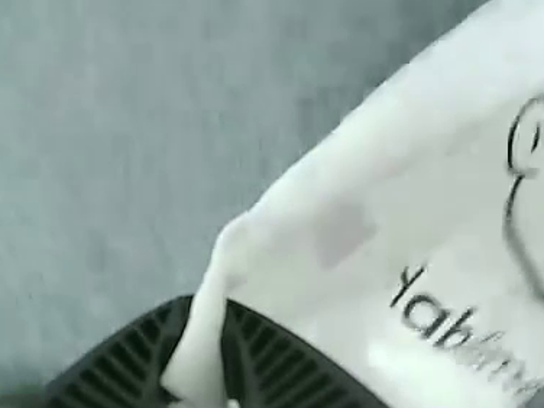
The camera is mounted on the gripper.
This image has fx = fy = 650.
pixel column 327, row 93 range from camera:
33cm
pixel column 181, row 248 depth (from camera):
34cm
sensor-to-pixel column 138, row 51 distance:
37cm
